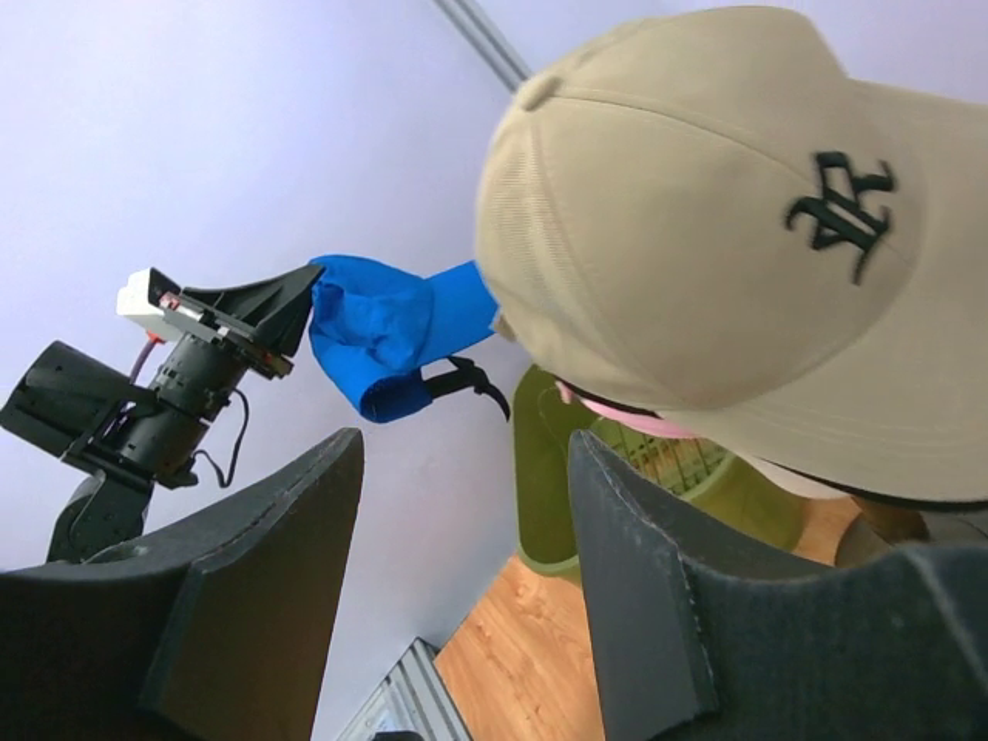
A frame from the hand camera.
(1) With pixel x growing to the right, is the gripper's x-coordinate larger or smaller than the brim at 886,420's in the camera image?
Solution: smaller
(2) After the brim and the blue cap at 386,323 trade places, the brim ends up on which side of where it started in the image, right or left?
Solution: left
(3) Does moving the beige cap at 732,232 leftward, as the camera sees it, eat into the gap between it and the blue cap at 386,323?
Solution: yes
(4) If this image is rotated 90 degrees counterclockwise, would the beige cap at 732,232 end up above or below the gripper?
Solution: above
